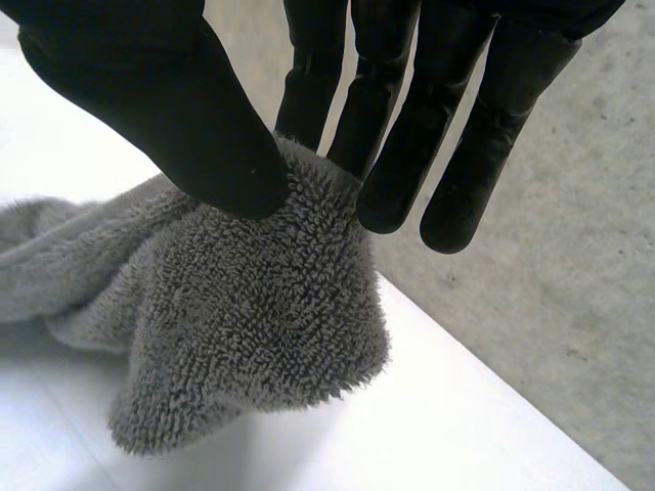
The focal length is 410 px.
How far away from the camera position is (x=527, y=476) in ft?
1.74

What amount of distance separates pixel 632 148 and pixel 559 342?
0.968 feet

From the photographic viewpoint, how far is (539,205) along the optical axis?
0.60 m

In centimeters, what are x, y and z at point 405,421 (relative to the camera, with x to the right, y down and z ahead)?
(10.0, 21.9, 48.8)

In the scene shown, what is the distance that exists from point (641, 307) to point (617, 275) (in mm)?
53

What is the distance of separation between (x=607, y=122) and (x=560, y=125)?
5.6 centimetres

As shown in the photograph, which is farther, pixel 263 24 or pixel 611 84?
pixel 263 24

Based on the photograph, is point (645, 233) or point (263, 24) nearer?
point (645, 233)

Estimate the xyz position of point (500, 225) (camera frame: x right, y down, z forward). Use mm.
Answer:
(276, -26, 628)

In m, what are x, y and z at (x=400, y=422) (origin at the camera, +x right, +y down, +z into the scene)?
(0.092, 0.218, 0.483)

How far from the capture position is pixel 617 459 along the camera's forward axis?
23.74 inches

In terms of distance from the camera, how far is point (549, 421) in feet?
2.08

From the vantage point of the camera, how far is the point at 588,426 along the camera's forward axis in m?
0.61

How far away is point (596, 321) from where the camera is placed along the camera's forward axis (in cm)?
58.8

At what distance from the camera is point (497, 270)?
639 mm

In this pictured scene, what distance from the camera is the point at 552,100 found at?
1.873 ft

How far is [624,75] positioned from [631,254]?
24.2 centimetres

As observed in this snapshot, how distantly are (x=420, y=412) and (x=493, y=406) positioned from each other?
156 millimetres

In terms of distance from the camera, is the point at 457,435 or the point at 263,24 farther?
the point at 263,24

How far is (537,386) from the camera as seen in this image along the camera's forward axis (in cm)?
63.9
